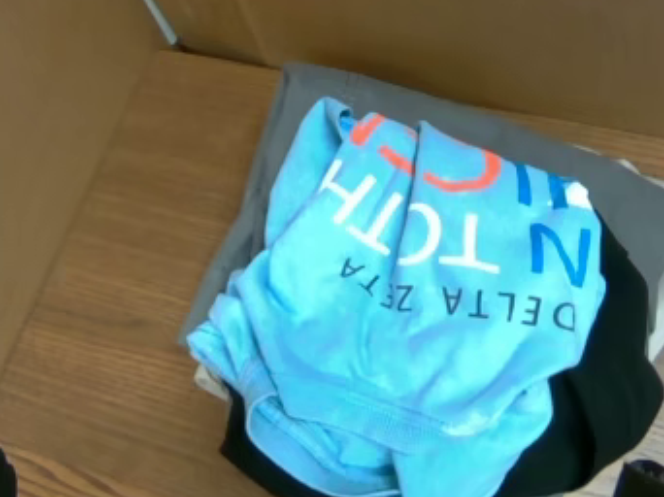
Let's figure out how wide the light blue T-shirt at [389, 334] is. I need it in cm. 17.5 cm
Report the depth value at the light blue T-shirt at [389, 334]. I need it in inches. 13.0 in
